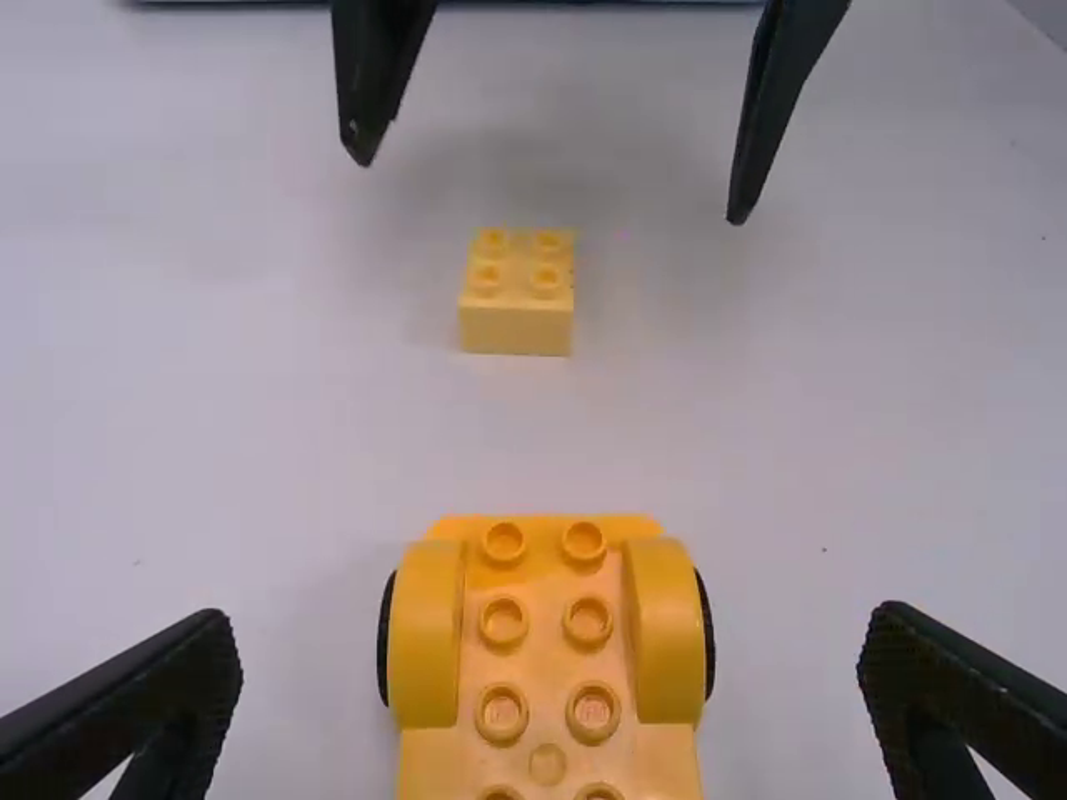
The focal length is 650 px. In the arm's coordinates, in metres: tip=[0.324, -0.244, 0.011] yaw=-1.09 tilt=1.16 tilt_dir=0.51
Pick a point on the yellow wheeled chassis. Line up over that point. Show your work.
Yellow wheeled chassis: at (551, 717)
Spot straight below the gripper: (559, 696)
Gap right in the picture ≈ -0.002 m
Gap up in the picture ≈ -0.004 m
Picture right, in the arm's axes = (cos(yaw), sin(yaw)) = (cos(-1.09), sin(-1.09)) = (0.462, -0.887)
Picture up, in the arm's axes = (-sin(yaw), cos(yaw)) = (0.887, 0.462)
Move = gap right × picture right + gap up × picture up = -0.002 × (0.462, -0.887) + (-0.004) × (0.887, 0.462) = (-0.004, 0.000) m
Target = tip + move = (0.324, -0.244) + (-0.004, 0.000) = (0.320, -0.244) m
Distance to move = √((-0.004)² + 0.000²) = 0.004 m
Lined up before the move (within 0.02 m)? 0.004 < 0.02, so yes
